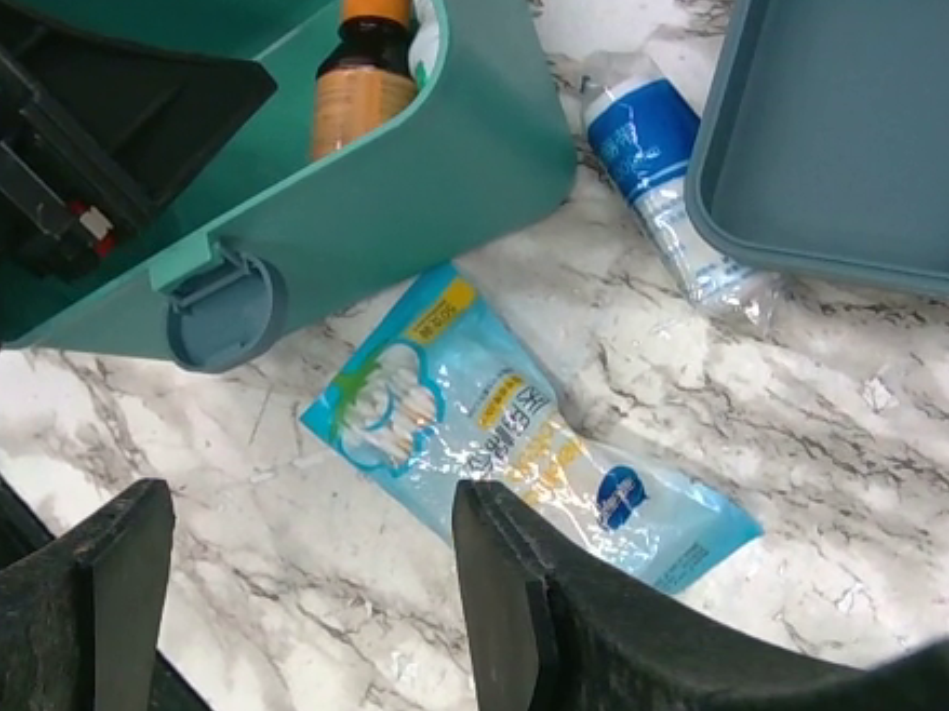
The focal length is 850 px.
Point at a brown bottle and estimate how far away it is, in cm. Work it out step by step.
Pixel: (364, 85)
Endpoints: (321, 67), (410, 73)
Size in pixels = √((410 − 321)² + (73 − 67)²) = 89 px
Real size ≈ 3.6 cm
Distance = focal length × real size / size in pixels = 850 × 3.6 / 89 = 34.4 cm
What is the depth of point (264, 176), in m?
0.414
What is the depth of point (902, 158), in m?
0.252
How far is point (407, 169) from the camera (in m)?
0.255
